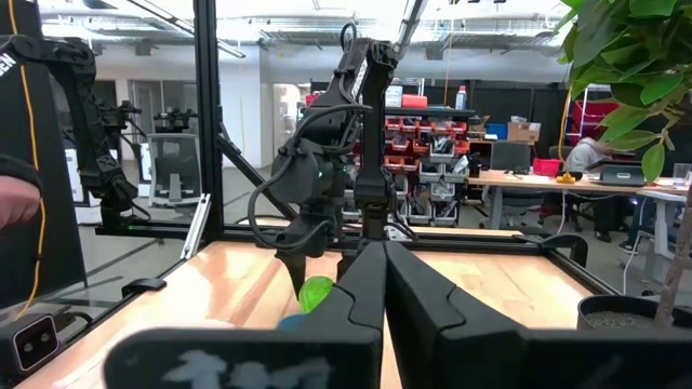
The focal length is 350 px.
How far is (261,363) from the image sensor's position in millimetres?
36

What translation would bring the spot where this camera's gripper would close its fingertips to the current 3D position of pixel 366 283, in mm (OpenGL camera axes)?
(-7, 0, 34)

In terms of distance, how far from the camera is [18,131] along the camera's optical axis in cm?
200.3

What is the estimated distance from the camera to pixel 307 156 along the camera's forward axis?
1.324 feet

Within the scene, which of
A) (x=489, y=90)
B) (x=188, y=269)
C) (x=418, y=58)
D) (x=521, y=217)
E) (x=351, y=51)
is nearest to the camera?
(x=351, y=51)

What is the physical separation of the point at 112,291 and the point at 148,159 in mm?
1593

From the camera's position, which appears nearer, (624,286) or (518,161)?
(624,286)

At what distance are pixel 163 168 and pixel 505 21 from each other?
14.538ft

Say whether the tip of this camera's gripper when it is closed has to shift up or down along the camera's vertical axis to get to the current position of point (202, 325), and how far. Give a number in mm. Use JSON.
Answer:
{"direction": "down", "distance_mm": 150}

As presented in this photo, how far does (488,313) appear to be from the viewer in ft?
0.203

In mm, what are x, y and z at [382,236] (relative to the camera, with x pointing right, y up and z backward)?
(74, -84, -755)

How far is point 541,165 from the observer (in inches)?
101.48

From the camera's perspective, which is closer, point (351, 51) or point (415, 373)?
point (415, 373)

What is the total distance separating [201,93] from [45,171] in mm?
2135

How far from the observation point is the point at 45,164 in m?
2.158

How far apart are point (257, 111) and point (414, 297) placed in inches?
199.59

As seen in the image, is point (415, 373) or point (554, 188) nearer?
point (415, 373)

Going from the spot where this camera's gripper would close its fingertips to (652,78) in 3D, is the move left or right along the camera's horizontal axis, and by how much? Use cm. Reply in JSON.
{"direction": "right", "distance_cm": 19.2}

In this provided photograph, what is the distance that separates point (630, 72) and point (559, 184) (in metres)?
2.404

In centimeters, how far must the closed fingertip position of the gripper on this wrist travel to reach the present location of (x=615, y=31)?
24.9

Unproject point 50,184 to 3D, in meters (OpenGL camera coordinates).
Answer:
(-1.872, 0.081, -2.182)

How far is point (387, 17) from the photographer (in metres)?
4.405

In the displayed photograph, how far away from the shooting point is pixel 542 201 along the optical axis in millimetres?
3403

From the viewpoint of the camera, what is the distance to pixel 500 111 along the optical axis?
411.1 cm

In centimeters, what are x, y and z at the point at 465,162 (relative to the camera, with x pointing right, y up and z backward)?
(78.1, 22.9, -232.7)

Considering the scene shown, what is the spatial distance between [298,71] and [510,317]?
4814 mm

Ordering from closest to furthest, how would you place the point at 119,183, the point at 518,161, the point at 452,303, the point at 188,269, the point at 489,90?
the point at 452,303, the point at 188,269, the point at 119,183, the point at 518,161, the point at 489,90
